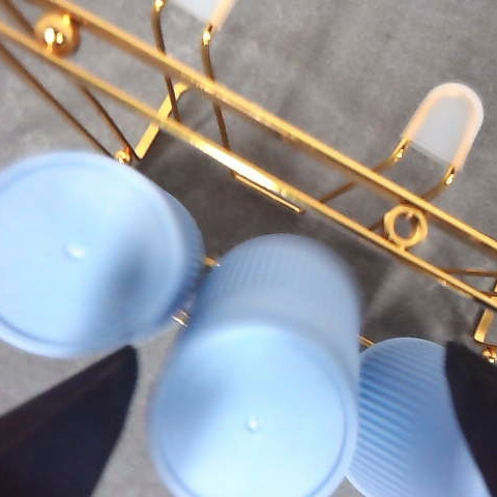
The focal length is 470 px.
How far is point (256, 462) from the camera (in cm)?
12.2
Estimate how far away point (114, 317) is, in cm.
12.6
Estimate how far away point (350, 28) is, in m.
0.288
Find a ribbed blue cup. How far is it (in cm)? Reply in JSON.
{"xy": [80, 256], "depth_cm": 12.6}
